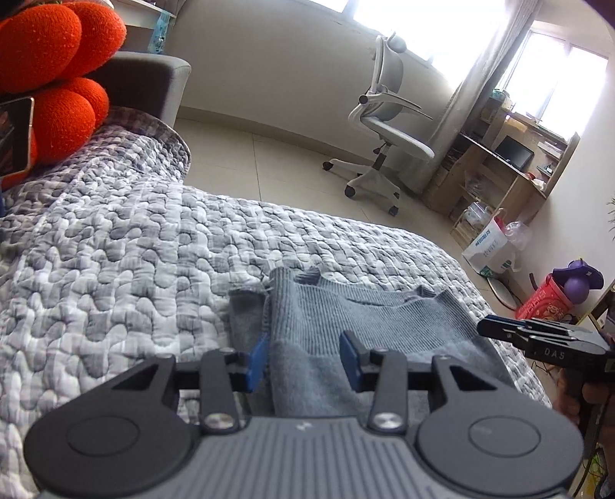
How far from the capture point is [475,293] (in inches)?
16.27

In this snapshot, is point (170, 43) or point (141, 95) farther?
point (170, 43)

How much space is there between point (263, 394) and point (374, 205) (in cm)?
167.6

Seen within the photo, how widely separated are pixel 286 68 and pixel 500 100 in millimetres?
1848

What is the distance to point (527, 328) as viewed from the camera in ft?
0.769

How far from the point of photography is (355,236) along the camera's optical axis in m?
0.387

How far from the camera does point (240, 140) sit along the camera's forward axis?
1.697 meters

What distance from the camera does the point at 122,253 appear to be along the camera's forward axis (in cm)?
19.9

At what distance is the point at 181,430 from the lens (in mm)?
53

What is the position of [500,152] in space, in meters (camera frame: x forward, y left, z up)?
(1.865, -1.678, 1.006)

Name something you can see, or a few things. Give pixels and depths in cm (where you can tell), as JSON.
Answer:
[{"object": "grey-blue knit sweater", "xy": [369, 315], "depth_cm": 24.2}, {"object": "quilted bed cover", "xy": [115, 250], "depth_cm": 19.8}, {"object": "desk", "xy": [508, 168]}]

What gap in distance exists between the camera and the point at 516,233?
1.404 m

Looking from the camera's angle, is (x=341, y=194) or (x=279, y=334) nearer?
(x=279, y=334)

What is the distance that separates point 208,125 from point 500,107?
2406 mm

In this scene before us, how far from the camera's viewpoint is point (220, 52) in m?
1.437

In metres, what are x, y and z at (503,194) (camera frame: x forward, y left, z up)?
(1.739, -1.521, 0.577)

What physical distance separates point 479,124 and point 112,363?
285.2cm

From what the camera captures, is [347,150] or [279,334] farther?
[347,150]
